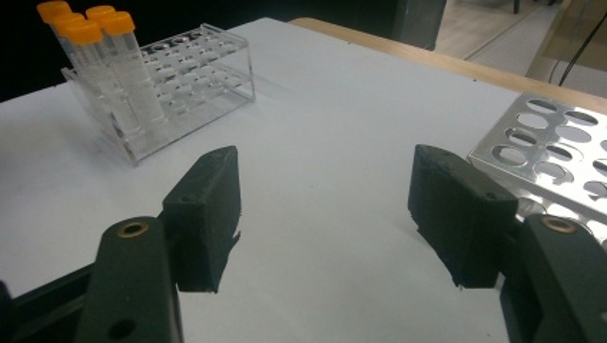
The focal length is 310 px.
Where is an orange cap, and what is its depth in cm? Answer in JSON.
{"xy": [116, 22], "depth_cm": 22.8}
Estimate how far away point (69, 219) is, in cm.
24.5
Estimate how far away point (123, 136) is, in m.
0.268
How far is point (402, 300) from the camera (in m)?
0.193
